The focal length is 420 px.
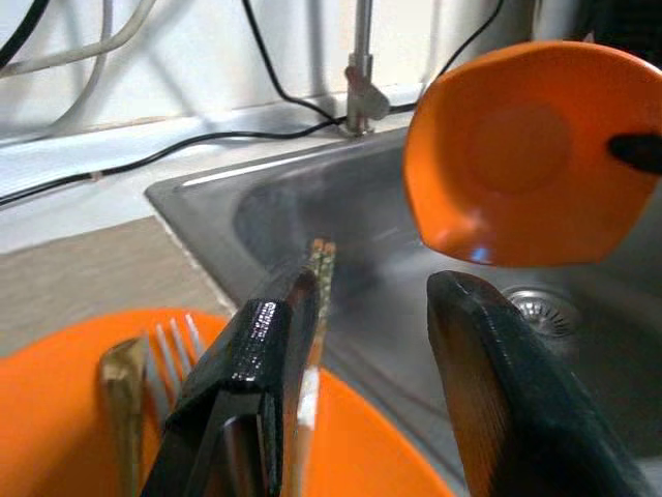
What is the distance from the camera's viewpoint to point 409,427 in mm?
169

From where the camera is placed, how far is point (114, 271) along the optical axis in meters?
0.26

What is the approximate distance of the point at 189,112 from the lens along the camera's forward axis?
442mm

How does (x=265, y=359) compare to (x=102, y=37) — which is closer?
(x=265, y=359)

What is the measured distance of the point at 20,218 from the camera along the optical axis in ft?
1.06

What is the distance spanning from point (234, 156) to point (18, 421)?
0.33 m

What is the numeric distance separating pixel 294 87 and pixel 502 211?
0.28m

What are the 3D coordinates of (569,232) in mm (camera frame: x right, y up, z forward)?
(205, 14, 360)

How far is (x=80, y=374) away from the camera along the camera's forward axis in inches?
6.75

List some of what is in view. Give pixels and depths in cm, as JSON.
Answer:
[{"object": "fork", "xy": [177, 347], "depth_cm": 17.8}]

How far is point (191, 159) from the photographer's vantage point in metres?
0.43

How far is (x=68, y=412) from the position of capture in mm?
158

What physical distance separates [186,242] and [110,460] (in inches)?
6.68

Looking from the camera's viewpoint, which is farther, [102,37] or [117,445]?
[102,37]

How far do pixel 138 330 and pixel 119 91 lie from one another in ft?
0.98

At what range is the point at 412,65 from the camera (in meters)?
0.59

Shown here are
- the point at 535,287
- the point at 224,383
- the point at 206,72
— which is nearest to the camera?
the point at 224,383

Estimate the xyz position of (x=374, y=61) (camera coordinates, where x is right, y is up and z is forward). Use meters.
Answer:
(0.056, 0.246, 0.549)
